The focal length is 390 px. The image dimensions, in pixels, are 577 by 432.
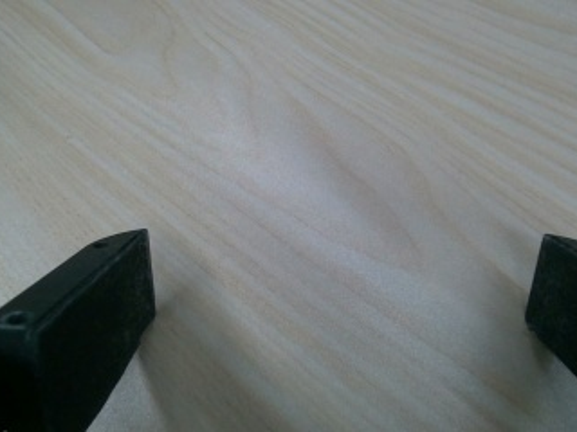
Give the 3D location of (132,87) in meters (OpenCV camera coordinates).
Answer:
(-0.053, -0.044, 0.134)

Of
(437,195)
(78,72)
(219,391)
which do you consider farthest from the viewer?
(78,72)

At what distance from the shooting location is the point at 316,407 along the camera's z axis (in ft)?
0.293

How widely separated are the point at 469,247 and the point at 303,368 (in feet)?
0.180

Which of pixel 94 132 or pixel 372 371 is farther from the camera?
pixel 94 132

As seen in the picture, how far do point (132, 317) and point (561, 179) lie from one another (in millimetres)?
121

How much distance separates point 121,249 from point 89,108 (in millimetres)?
80

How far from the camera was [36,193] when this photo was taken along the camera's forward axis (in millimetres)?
117

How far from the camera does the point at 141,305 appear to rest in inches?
3.21

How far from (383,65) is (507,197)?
61 mm

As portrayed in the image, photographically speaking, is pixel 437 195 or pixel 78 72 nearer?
pixel 437 195

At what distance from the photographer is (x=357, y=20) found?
0.145 meters

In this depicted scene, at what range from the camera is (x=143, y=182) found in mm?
117

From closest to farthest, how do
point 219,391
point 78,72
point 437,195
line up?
point 219,391 < point 437,195 < point 78,72

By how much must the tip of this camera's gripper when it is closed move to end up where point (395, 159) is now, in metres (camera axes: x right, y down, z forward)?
(0.020, -0.026, 0.006)

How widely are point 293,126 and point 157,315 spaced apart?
68mm

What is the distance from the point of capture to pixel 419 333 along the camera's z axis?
0.313ft

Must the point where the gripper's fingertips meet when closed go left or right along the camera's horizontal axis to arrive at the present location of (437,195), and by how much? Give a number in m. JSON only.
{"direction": "right", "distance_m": 0.031}

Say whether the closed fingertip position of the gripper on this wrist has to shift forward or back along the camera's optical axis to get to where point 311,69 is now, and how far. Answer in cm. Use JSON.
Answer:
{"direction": "forward", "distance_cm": 2.3}

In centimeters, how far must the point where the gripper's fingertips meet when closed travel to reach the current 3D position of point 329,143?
3.2

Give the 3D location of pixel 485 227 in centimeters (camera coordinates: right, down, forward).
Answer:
(5.5, 0.3, 10.7)

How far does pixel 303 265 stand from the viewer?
0.104 m

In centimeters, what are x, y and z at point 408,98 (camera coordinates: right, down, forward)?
(4.0, -3.9, 12.8)

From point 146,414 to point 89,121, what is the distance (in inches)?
3.60

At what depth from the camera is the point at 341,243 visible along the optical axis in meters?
0.106

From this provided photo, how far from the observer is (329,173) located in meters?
0.116
